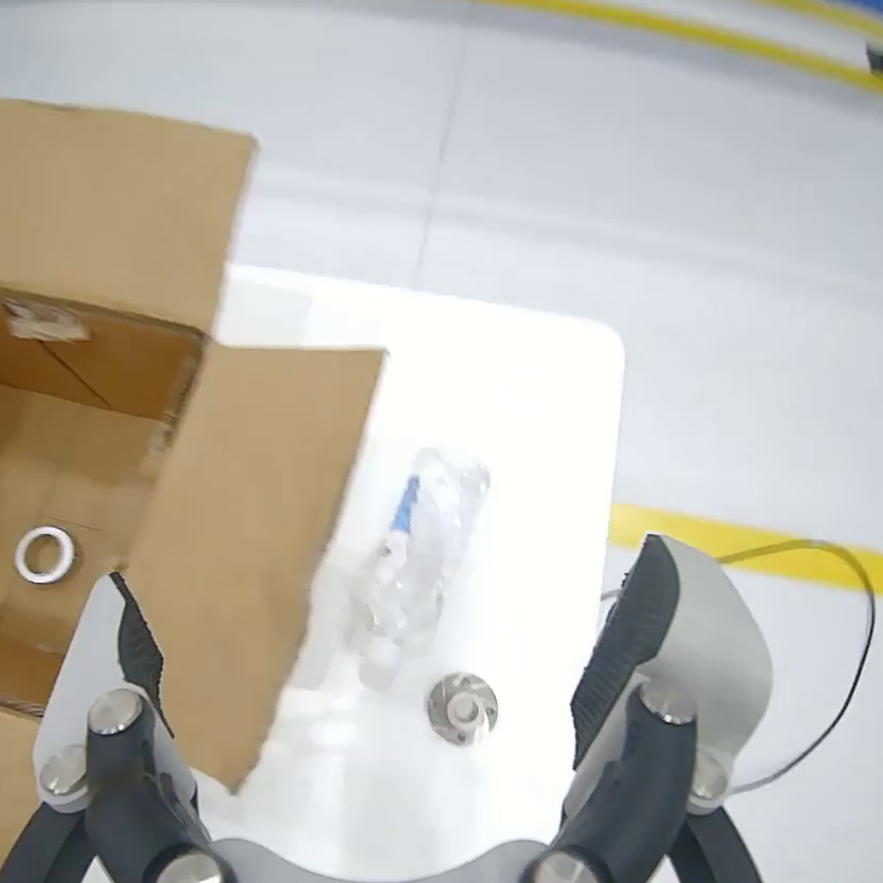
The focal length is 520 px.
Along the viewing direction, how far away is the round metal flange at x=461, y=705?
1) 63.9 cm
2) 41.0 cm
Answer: 2) 41.0 cm
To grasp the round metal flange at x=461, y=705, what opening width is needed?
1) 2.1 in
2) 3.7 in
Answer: 1) 2.1 in
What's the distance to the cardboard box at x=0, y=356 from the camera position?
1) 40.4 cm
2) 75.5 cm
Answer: 1) 40.4 cm
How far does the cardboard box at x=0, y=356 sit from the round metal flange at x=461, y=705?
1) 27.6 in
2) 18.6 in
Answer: 2) 18.6 in
